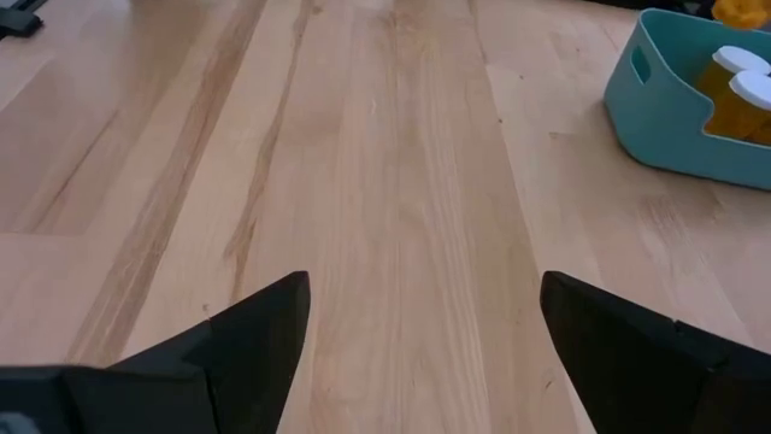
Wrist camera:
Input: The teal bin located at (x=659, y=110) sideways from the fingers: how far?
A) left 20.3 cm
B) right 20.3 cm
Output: B) right 20.3 cm
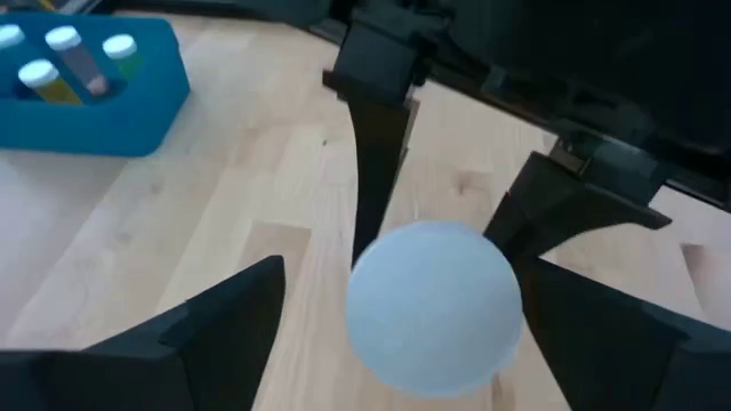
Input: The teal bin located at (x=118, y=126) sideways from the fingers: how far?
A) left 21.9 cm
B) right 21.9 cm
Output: A) left 21.9 cm
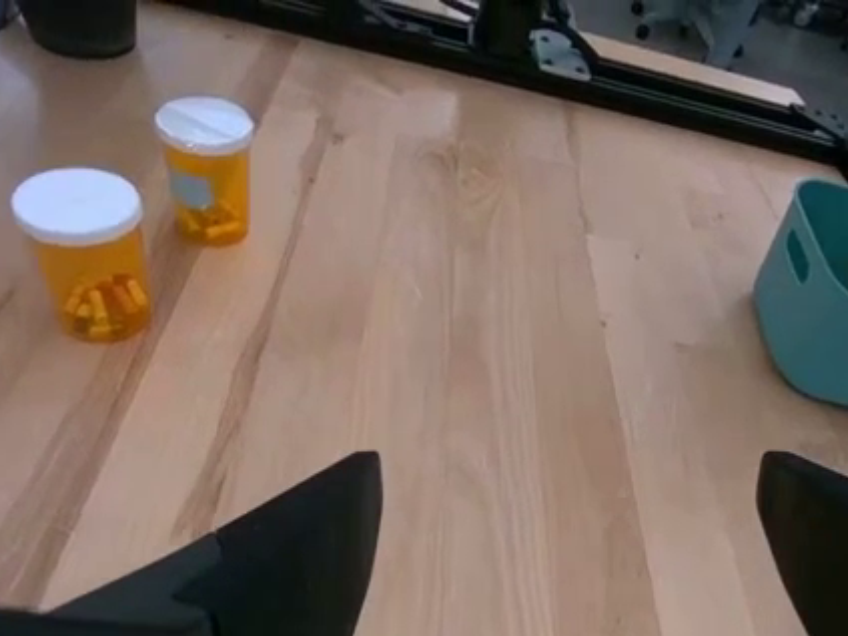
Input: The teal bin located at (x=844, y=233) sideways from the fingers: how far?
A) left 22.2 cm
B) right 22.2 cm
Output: B) right 22.2 cm
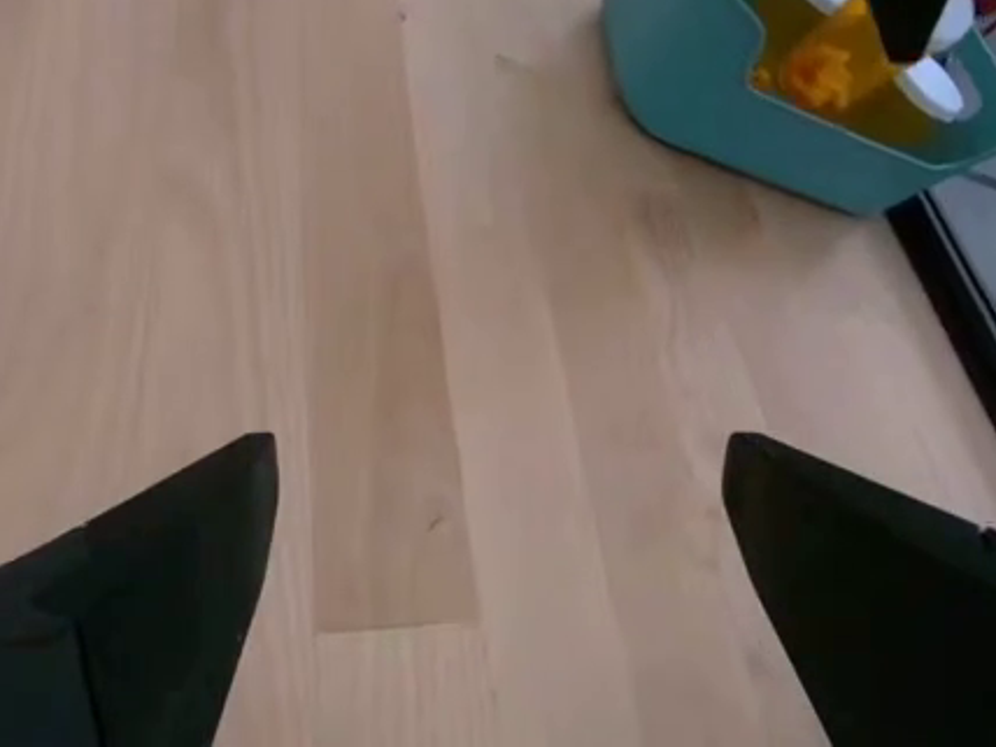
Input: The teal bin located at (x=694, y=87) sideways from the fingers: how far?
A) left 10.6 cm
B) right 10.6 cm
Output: B) right 10.6 cm
